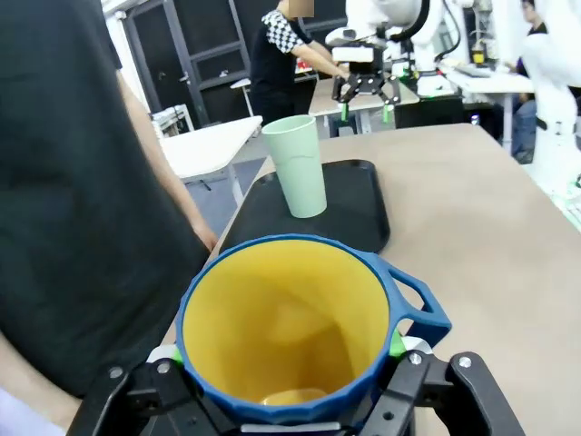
Do you have the mug in sight? Reply YES or NO. Answer: YES
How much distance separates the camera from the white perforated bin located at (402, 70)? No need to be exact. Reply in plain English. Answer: No white perforated bin in view, so I can't say.
